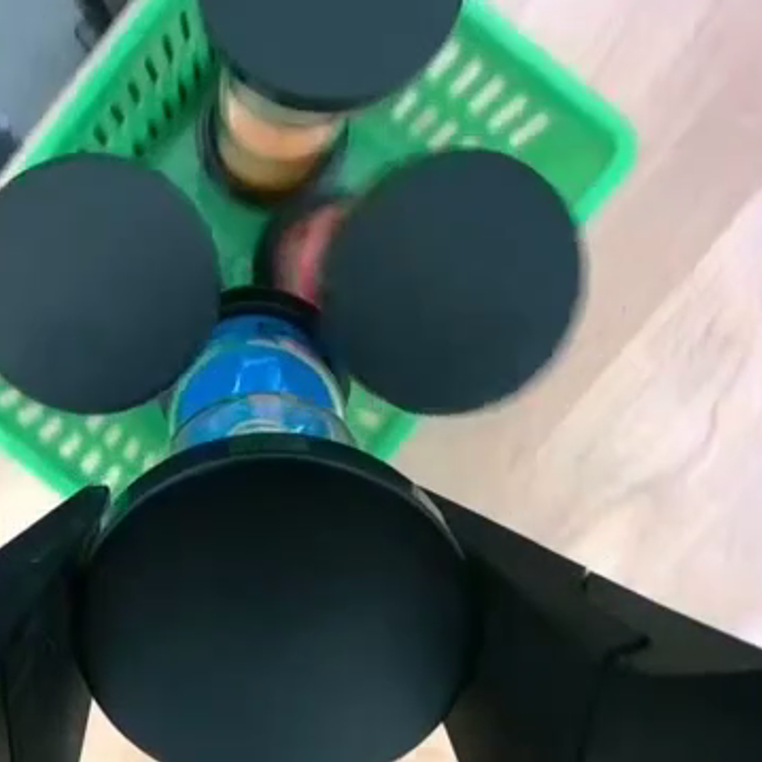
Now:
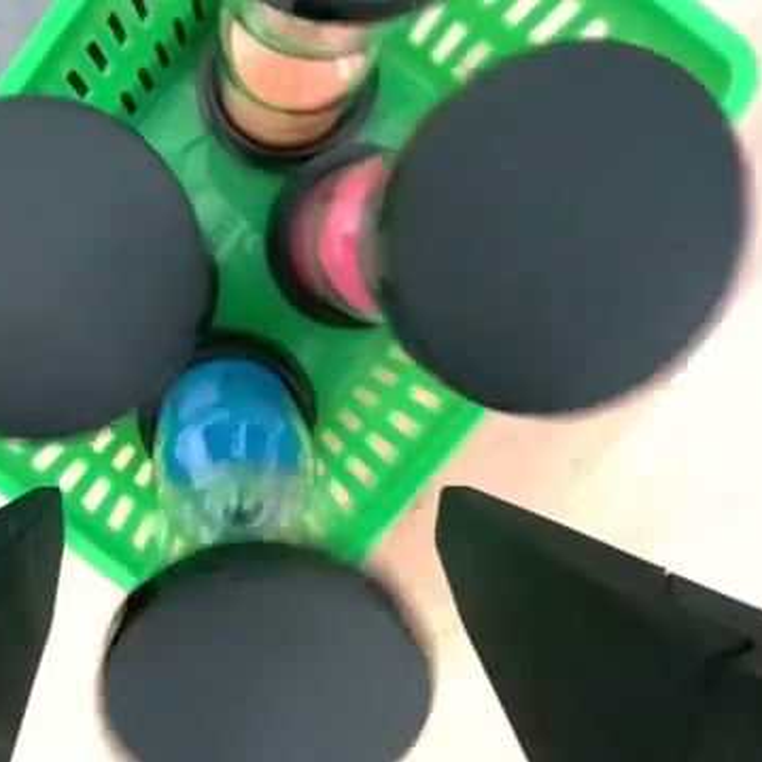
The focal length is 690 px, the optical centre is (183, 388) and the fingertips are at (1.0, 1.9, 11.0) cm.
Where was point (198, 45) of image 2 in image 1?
[196, 101]
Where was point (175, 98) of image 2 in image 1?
[176, 143]
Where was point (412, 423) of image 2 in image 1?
[374, 418]
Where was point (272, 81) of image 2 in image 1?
[259, 139]
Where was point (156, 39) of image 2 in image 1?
[163, 98]
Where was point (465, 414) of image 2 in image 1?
[406, 419]
